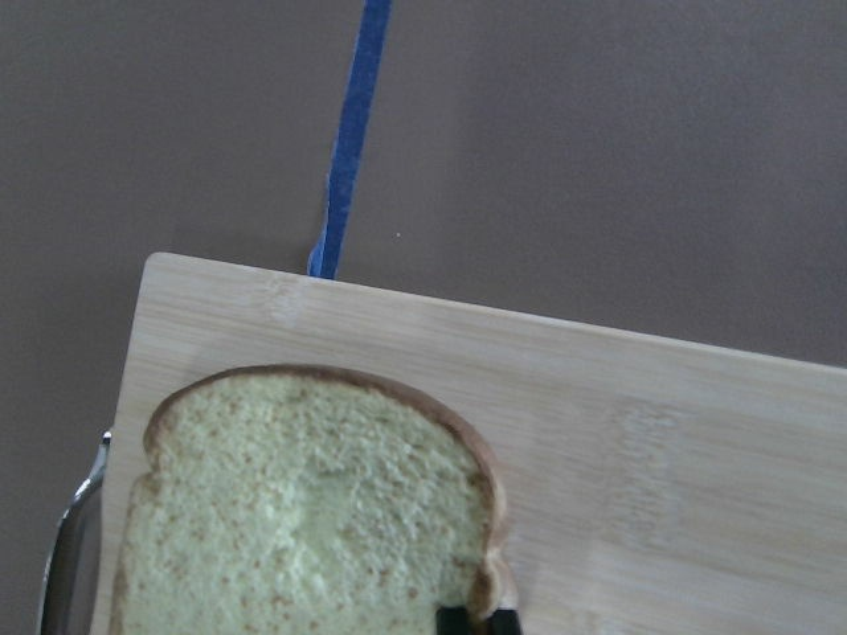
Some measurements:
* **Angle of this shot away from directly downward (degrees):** 14
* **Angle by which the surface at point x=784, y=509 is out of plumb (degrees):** 87
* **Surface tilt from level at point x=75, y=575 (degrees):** 7
